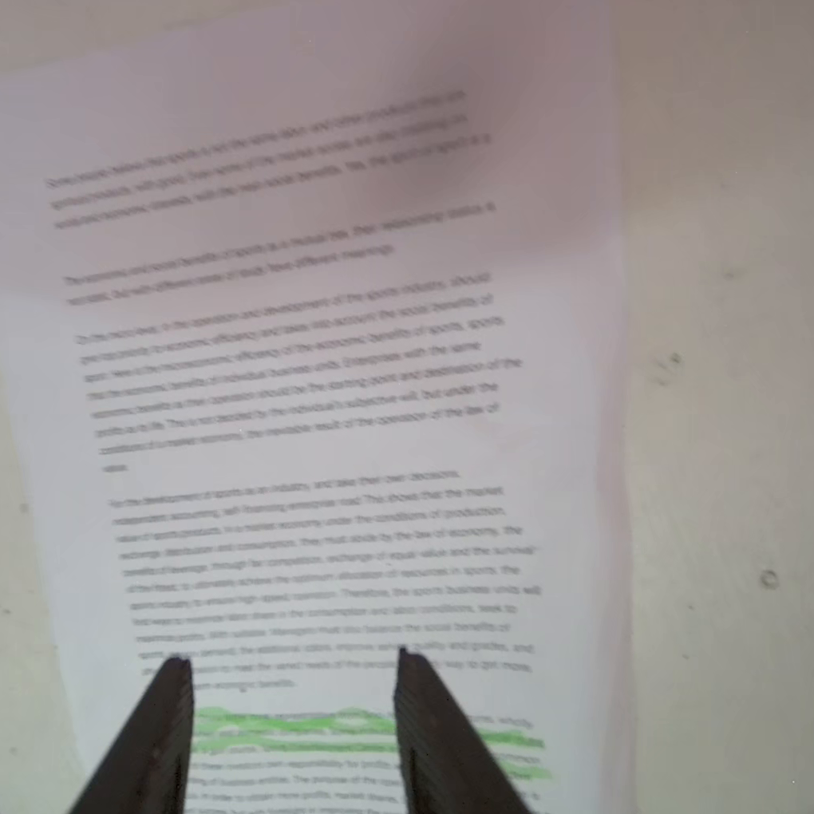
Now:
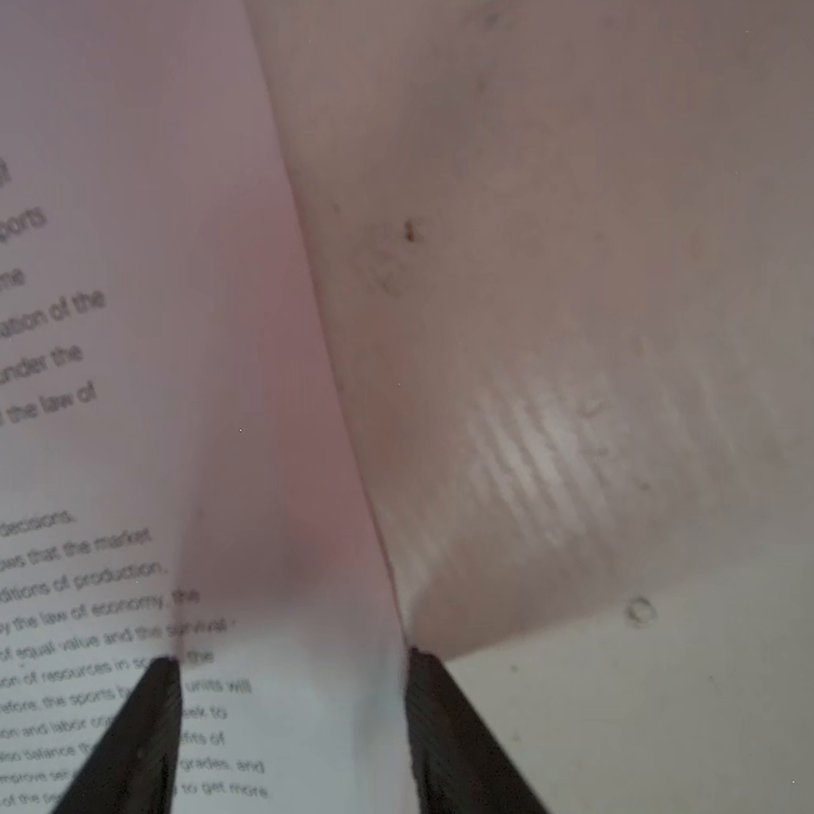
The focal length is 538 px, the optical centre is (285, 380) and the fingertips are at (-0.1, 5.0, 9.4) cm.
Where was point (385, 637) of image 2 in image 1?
[623, 573]
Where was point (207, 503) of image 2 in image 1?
[542, 477]
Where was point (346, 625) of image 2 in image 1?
[604, 562]
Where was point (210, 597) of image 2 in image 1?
[528, 532]
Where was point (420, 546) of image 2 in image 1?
[649, 521]
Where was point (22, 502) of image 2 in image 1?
[431, 462]
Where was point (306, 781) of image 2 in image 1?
[561, 666]
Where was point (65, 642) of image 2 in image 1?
[424, 551]
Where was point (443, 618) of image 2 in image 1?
[656, 567]
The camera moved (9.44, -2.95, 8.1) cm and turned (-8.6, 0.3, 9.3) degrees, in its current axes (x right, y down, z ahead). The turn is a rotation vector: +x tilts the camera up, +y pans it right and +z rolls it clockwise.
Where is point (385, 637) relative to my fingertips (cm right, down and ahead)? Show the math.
Match in image 1: (623, 573)
Lens distortion: small
With the camera's turn undone = (623, 573) rotated by (8.6, -0.3, -9.3) degrees = (627, 432)
Disparity in x = 627 - 385 = 242 px
Pixels from centre = 627 - 285 = 342 px
Depth = (focal length · move right - pixels from centre · move ahead) / disparity = (538 · 9.44 - 342 · 8.1) / 242 = (5078.72 - 2770.2) / 242 = 2308.52 / 242 = 9.5 cm
Right of the camera ≈ 1.8 cm
Down from the camera ≈ 4.3 cm
Offset = (right, down, depth) - fingertips = (1.8, 4.3, 9.5) - (-0.1, 5.0, 9.4) = (1.9, -0.7, 0.1) cm
Between the fingers? yes
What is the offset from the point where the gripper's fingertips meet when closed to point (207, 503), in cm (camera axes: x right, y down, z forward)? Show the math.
Match in image 1: (542, 477)
Lens distortion: small
With the camera's turn undone = (542, 477) rotated by (8.6, -0.3, -9.3) degrees = (542, 354)
Disparity in x = 542 - 207 = 335 px
Pixels from centre = 542 - 285 = 257 px
Depth = (focal length · move right - pixels from centre · move ahead) / disparity = (538 · 9.44 - 257 · 8.1) / 335 = (5078.72 - 2081.7) / 335 = 2997.02 / 335 = 8.9 cm
Right of the camera = (x - centre x) · depth / focal length = (207 - 285) · 8.9 / 538 = -1.3 cm
Down from the camera = (y - centre y) · depth / focal length = (503 - 380) · 8.9 / 538 = 2.0 cm
Offset = (right, down, depth) - fingertips = (-1.3, 2.0, 8.9) - (-0.1, 5.0, 9.4) = (-1.2, -3.0, -0.5) cm
Between the fingers? no
